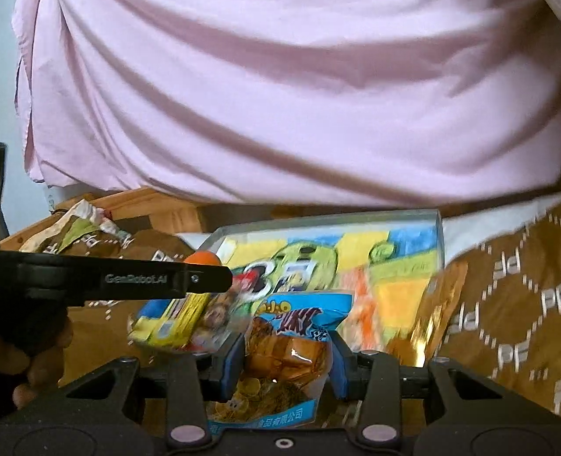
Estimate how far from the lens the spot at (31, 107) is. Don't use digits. fifty-eight centimetres
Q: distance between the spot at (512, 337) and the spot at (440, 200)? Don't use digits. twenty-one centimetres
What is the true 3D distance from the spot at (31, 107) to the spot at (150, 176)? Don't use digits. forty-two centimetres
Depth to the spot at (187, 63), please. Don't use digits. forty-nine centimetres
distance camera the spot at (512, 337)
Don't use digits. twenty-three centimetres
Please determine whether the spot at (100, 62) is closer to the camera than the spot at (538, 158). no
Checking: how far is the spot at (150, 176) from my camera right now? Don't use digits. fifty-six centimetres
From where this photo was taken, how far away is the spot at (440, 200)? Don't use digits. thirty-nine centimetres
